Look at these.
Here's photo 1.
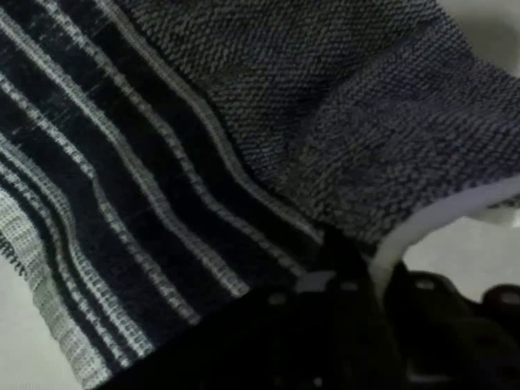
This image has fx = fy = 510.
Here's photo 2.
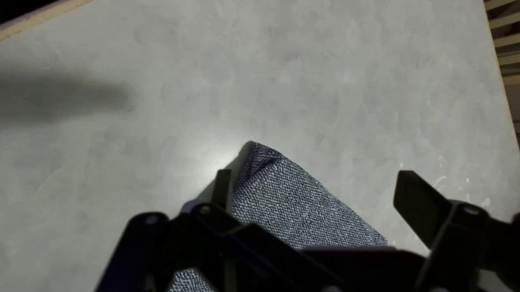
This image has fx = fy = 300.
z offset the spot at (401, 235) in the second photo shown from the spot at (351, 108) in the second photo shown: 7.9 centimetres.
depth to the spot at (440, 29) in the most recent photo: 52.1 centimetres.
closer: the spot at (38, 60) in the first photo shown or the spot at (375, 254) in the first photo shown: The spot at (375, 254) in the first photo shown.
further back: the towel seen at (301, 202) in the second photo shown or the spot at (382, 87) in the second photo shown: The spot at (382, 87) in the second photo shown.
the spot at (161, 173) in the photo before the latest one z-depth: 23.4 centimetres.
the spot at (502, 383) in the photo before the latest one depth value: 8.5 centimetres.
